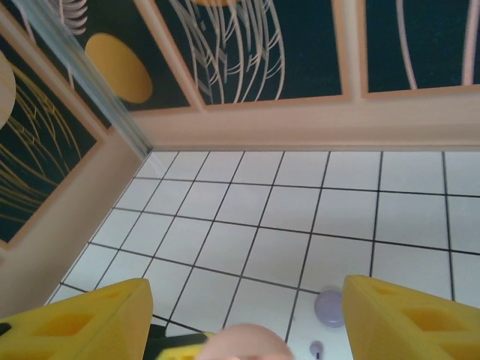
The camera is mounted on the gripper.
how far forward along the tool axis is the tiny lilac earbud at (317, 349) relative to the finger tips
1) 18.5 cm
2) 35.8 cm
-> 1)
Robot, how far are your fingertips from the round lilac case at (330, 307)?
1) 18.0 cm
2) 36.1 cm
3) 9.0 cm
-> 2)
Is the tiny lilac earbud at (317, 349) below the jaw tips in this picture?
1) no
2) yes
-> 2)
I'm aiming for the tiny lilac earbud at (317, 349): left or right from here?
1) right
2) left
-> 1)
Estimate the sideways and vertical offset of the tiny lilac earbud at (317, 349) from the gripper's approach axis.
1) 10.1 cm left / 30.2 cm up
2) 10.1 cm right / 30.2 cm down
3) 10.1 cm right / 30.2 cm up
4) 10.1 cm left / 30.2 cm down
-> 2)
